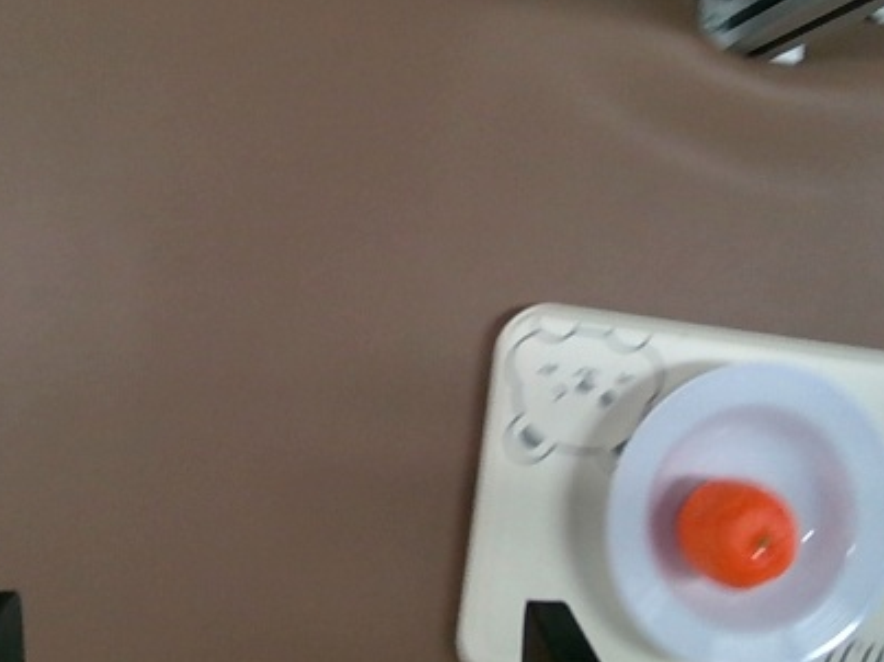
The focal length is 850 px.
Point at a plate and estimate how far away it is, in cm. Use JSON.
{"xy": [839, 448], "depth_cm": 62.6}
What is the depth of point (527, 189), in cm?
60.3
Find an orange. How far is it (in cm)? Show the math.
Location: (733, 531)
Endpoints: (676, 533), (797, 533)
Size in the image = 797 - 676 = 121 px
Real size ≈ 7.8 cm
Depth = focal length · real size / size in the image = 850 · 7.8 / 121 = 54.8 cm
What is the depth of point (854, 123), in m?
0.63
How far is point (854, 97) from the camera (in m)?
0.63
